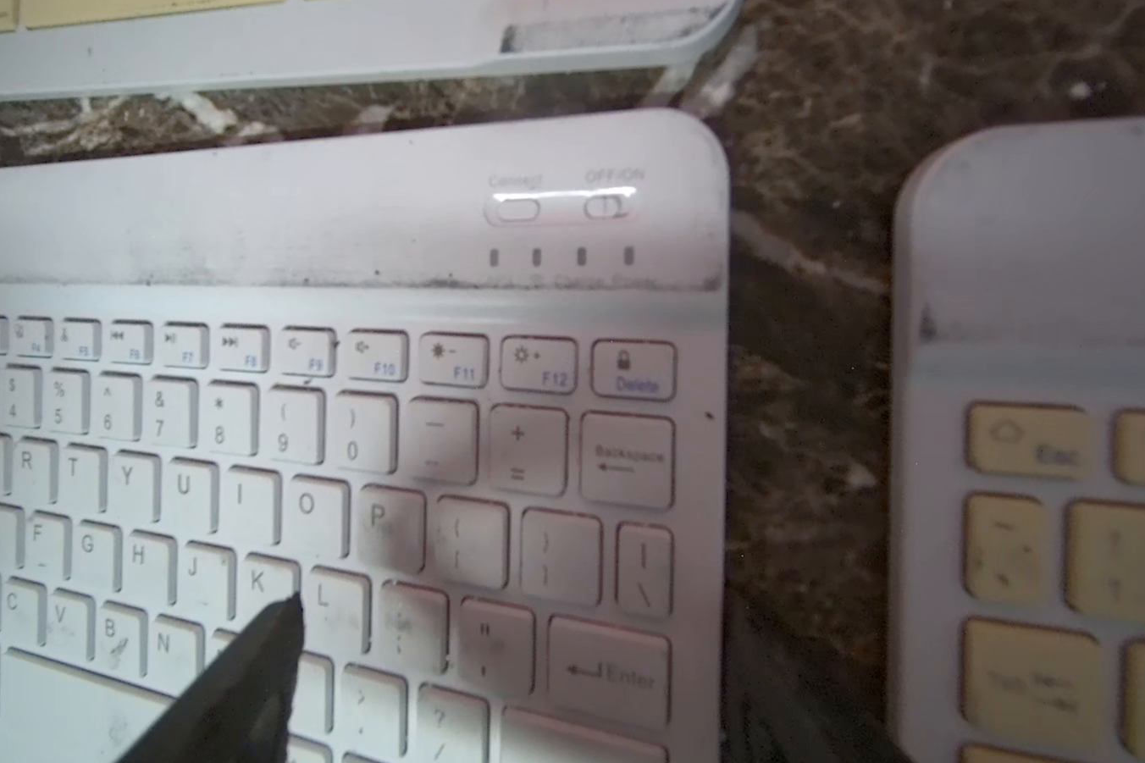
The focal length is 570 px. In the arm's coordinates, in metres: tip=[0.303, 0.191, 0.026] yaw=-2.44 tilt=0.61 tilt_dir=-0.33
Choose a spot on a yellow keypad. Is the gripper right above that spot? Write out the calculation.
Yellow keypad: pixel (1036, 682)
Going straight down, the gripper lands at: (520, 613)
Gap right in the picture: about 0.075 m
Gap up in the picture: about 0.001 m
Picture right, in the arm's axes = (cos(yaw), sin(yaw)) = (cos(-2.44), sin(-2.44)) = (-0.764, -0.645)
Picture up, in the arm's axes = (-sin(yaw), cos(yaw)) = (0.645, -0.764)
Move = gap right * picture right + gap up * picture up = 0.075 * (-0.764, -0.645) + 0.001 * (0.645, -0.764) = (-0.057, -0.049) m
Goal = tip + move = (0.303, 0.191) + (-0.057, -0.049) = (0.246, 0.142) m
Length of the move = sqrt((-0.057)^2 + (-0.049)^2) = 0.075 m
Lined up (within 0.02 m)? 0.075 >= 0.02, so no
